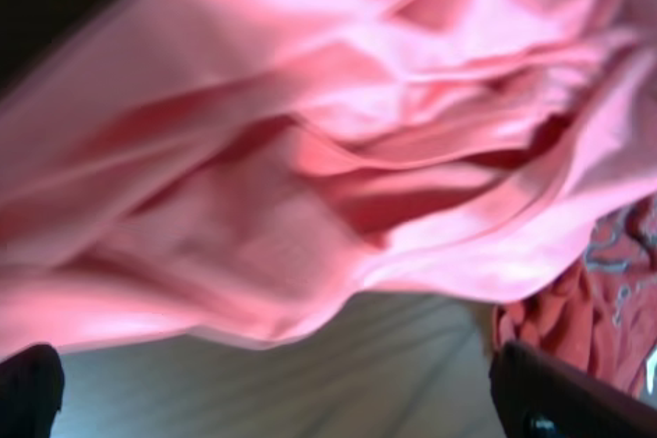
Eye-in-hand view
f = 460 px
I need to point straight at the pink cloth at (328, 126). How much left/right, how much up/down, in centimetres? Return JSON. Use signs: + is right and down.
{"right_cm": 2.1, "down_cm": -2.0}
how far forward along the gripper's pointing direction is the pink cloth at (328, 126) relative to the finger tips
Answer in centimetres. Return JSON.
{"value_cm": 10.8}
